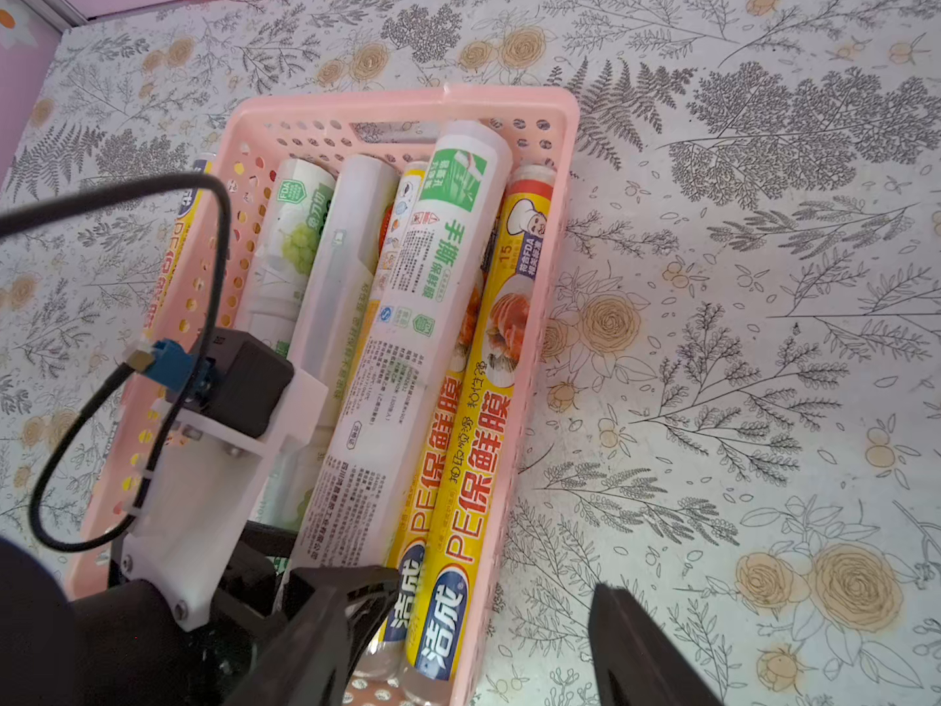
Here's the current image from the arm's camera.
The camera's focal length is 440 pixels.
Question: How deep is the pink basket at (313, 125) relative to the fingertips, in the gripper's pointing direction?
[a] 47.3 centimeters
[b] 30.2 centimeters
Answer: b

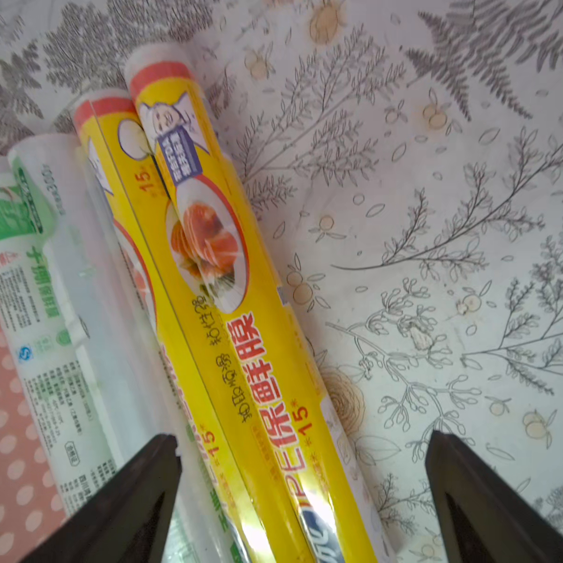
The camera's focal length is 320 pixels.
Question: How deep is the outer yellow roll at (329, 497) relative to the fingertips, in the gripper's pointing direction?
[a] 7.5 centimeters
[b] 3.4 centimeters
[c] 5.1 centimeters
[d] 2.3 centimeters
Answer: b

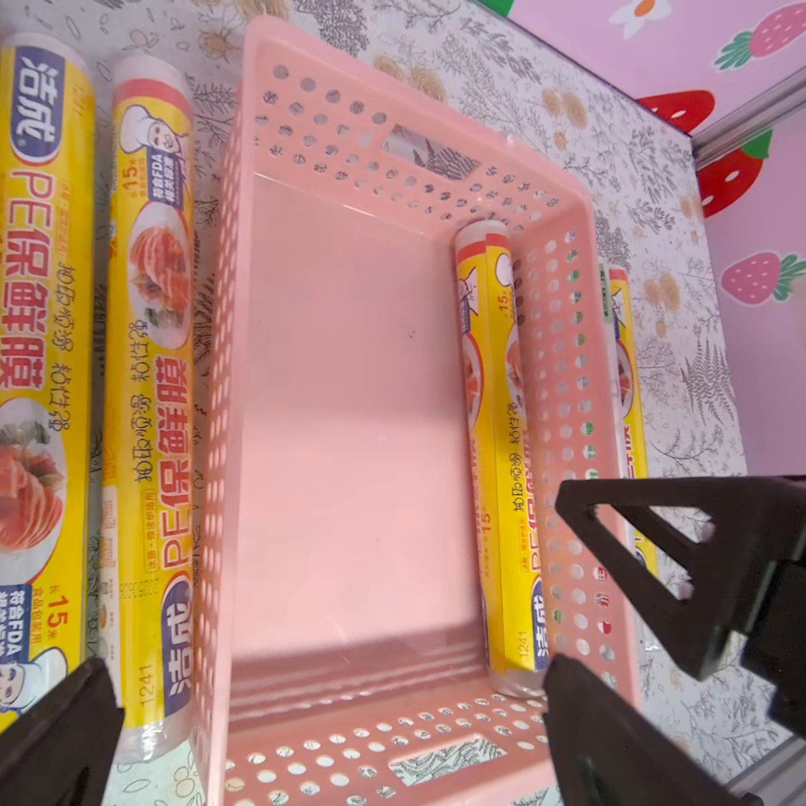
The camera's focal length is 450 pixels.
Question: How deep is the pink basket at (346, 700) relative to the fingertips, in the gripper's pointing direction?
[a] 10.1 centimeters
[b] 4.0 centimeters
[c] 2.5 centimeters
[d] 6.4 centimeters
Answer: a

